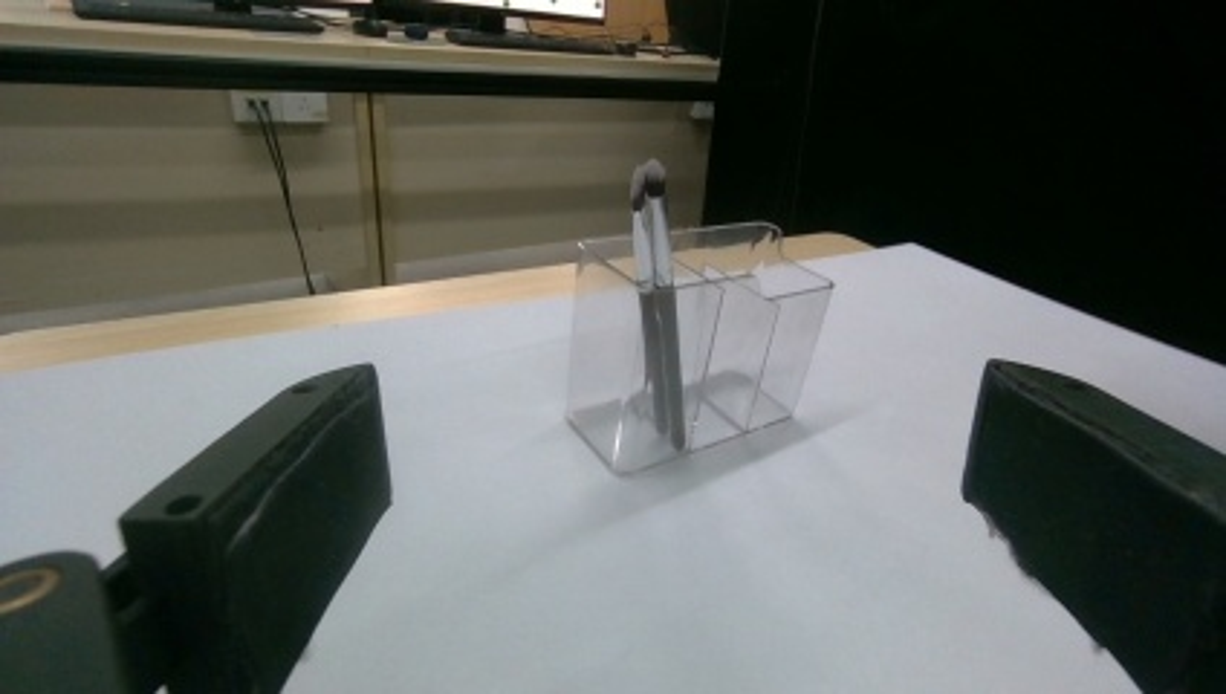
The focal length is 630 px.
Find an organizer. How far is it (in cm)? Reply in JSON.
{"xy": [692, 351], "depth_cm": 28.8}
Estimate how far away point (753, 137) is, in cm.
146.7
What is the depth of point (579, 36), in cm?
190.4
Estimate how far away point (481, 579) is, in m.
0.246
